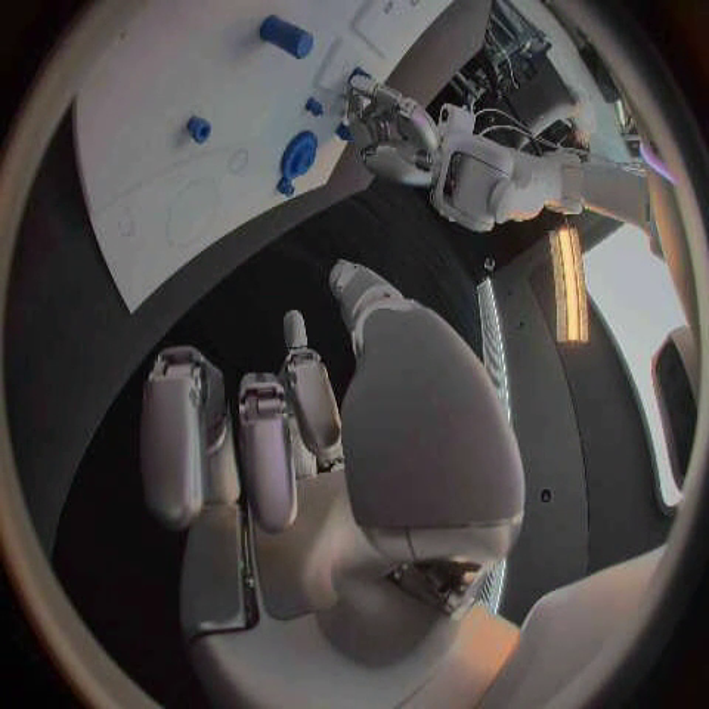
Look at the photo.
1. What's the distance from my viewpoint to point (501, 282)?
210.3cm
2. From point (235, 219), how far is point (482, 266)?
306.3cm
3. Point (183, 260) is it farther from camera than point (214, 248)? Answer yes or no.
no
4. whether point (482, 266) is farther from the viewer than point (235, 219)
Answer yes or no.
yes
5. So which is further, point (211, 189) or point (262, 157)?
point (262, 157)
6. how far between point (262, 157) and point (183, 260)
13.1cm
